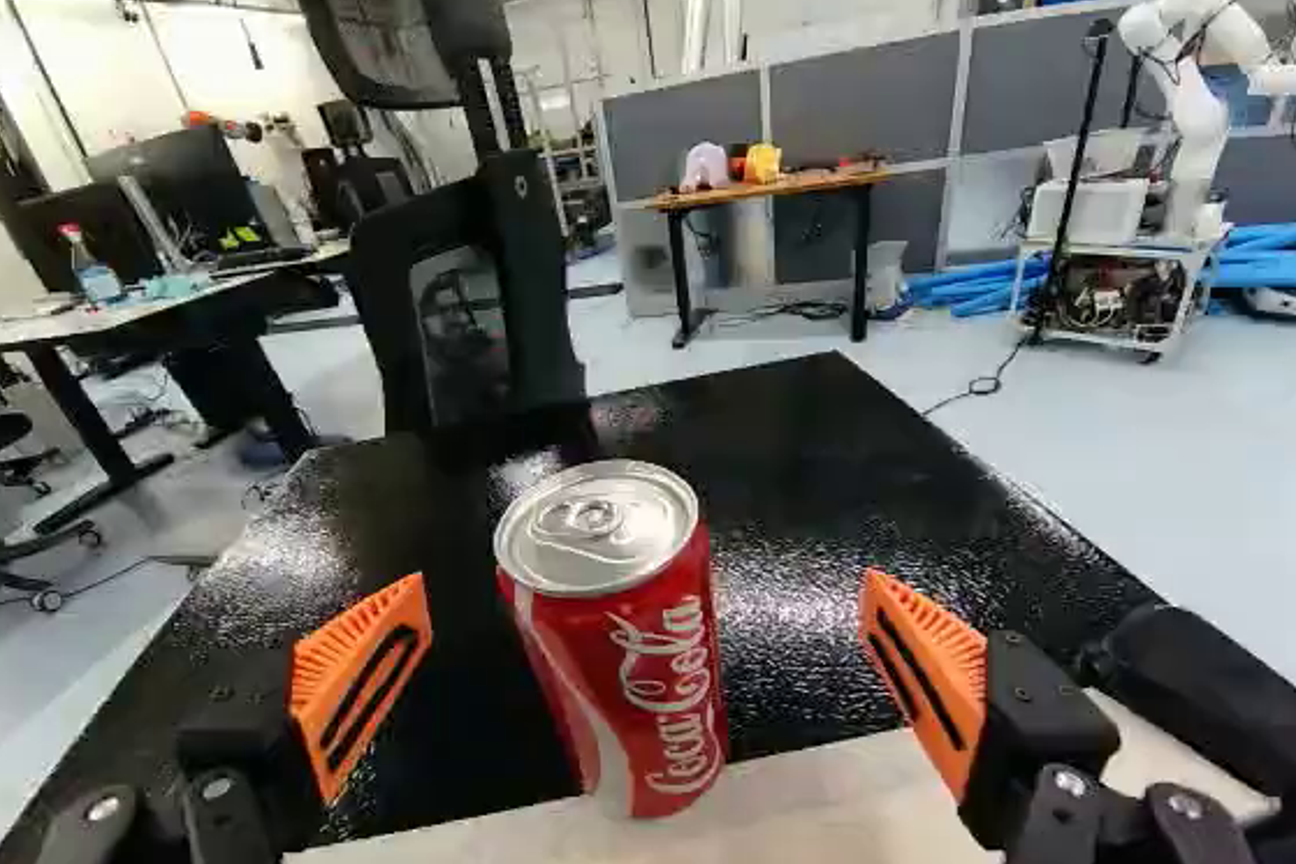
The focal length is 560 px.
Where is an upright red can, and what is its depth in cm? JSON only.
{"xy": [617, 689], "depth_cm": 14.3}
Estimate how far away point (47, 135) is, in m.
4.69
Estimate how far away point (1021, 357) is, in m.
2.23
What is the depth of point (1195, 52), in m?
1.70
